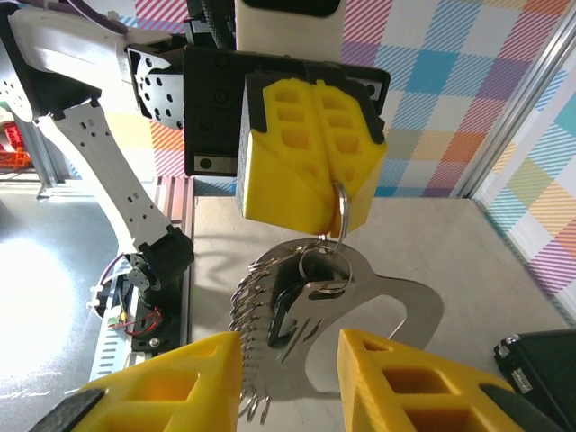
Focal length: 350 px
**Question:** What's the remaining forward stroke to the small black key at <282, 316>?
**Answer:** 3.5 cm ahead.

**Question:** What lateral correction lines the TCP up with the small black key at <282, 316>?
**Answer:** Something like 0.2 cm to the left.

